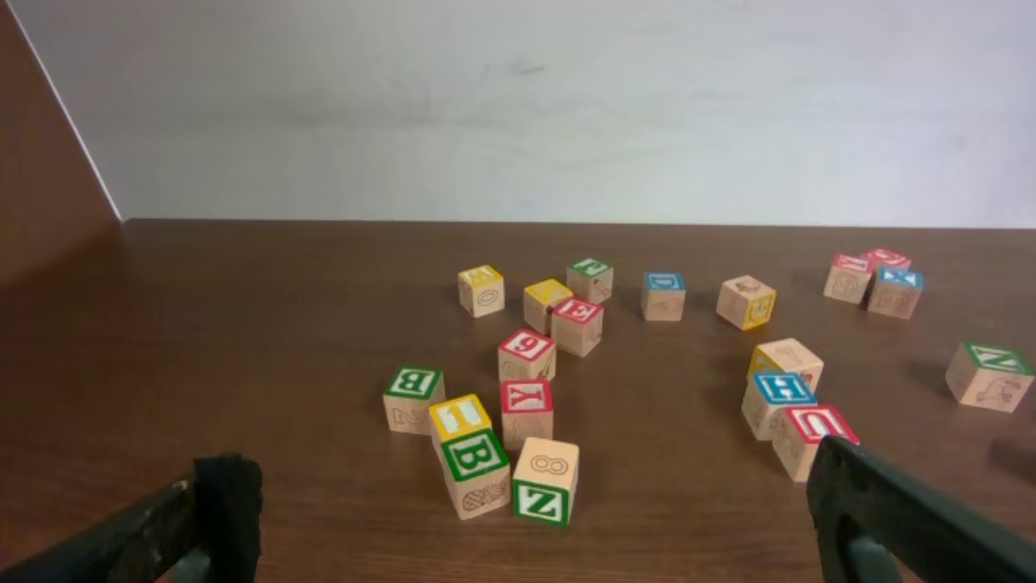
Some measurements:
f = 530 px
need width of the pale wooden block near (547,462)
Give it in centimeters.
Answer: It measures about 3.1 centimeters.
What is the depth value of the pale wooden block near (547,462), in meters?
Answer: Somewhere near 0.273 meters.
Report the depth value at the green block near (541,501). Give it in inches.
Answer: Roughly 10.6 inches from the viewpoint.
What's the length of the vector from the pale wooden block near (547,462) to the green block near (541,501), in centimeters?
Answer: Roughly 1.9 centimeters in a straight line.
